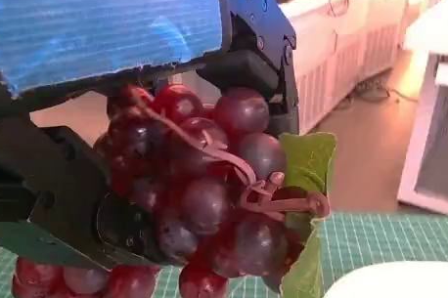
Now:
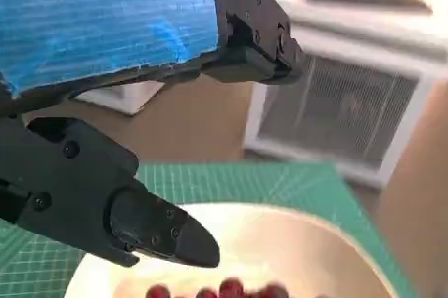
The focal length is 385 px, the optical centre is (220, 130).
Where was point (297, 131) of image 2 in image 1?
out of view
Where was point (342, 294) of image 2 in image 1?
out of view
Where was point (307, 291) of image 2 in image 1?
out of view
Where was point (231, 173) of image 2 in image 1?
[435, 228]
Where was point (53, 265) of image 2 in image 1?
out of view
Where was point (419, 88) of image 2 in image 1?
out of view
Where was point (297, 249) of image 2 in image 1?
out of view
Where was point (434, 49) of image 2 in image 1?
out of view
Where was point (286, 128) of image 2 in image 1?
out of view
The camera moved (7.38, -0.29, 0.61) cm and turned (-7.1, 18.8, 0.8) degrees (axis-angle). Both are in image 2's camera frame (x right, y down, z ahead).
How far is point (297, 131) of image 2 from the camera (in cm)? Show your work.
In image 1: out of view, so can't triangulate
Depth: about 151.6 cm
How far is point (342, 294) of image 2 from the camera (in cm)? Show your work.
In image 1: out of view, so can't triangulate
Depth: about 30.3 cm
